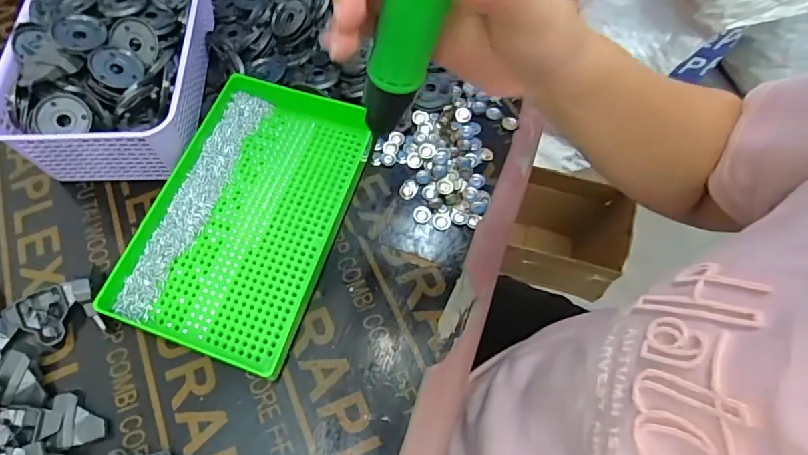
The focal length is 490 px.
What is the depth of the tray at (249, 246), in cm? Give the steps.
Endpoints: (293, 88), (187, 348)
True span ≈ 24.3 cm
Apparent span = √((293 - 187)² + (348 - 88)²) = 281 px
Distance = focal length × true span / apparent span = 490 × 24.3 / 281 = 42.4 cm
